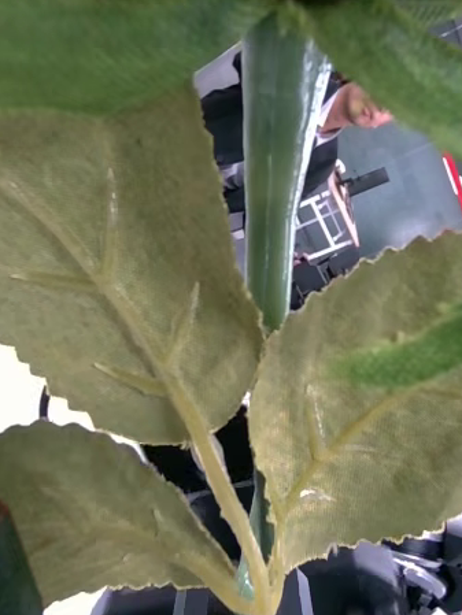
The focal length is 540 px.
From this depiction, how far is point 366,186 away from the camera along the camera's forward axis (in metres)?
4.90

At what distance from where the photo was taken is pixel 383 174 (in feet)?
16.04

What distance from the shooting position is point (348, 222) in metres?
4.81

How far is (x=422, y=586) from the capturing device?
1.47m

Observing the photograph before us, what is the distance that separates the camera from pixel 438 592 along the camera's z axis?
59.81 inches
